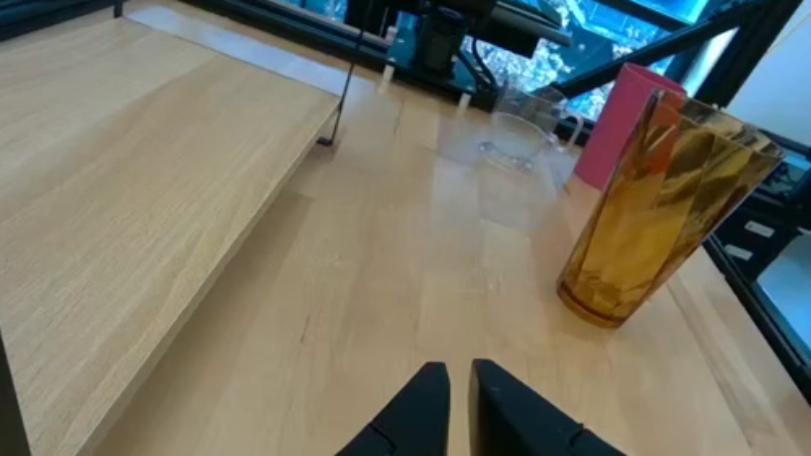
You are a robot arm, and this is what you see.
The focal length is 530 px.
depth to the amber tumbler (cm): 32
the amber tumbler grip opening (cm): 8
